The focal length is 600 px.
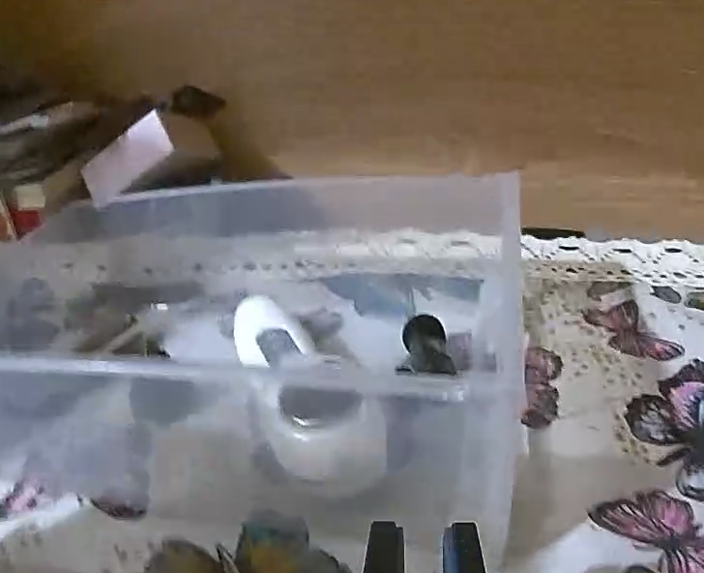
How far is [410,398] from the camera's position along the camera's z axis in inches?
5.78

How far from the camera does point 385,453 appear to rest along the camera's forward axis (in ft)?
0.525

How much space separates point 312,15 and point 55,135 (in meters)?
0.183

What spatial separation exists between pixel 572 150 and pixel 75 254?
1.070 ft

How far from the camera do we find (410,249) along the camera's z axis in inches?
14.24

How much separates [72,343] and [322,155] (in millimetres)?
211

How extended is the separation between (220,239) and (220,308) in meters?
0.041

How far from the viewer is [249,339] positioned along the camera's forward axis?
0.275m

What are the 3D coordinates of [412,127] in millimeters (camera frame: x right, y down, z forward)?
(39, -110, 398)

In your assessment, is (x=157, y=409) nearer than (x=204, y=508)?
Yes

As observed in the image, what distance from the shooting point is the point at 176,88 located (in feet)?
1.363

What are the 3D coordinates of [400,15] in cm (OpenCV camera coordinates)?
(2.7, -17.8, 36.3)

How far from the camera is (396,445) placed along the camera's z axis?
15.7 centimetres

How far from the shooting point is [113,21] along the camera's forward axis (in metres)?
0.397

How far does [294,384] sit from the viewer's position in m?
0.155

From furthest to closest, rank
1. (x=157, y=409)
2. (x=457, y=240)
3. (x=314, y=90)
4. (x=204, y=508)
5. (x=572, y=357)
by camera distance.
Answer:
(x=314, y=90), (x=457, y=240), (x=572, y=357), (x=204, y=508), (x=157, y=409)

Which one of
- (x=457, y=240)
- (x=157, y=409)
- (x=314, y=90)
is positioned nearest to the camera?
(x=157, y=409)

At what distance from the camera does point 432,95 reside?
1.260 ft

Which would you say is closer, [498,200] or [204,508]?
[204,508]

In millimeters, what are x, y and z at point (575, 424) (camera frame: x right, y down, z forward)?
(89, 53, 221)

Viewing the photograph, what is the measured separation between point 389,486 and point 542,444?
0.255 feet

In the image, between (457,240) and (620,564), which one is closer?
(620,564)

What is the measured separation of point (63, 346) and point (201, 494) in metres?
0.182
